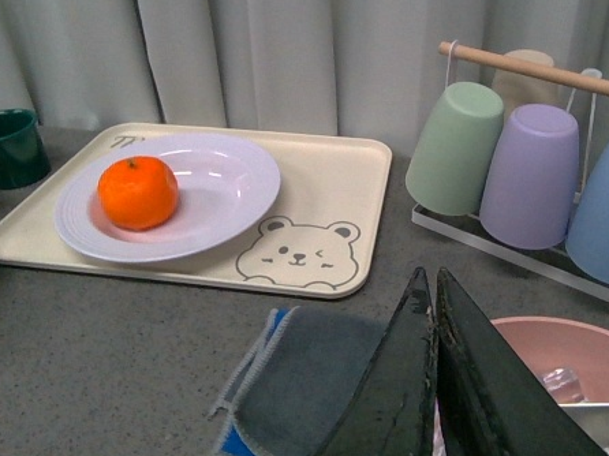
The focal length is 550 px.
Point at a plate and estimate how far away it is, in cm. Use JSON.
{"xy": [227, 174], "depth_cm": 62.9}
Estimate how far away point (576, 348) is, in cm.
33.2
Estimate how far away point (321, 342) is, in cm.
41.7
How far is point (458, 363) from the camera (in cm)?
7.6
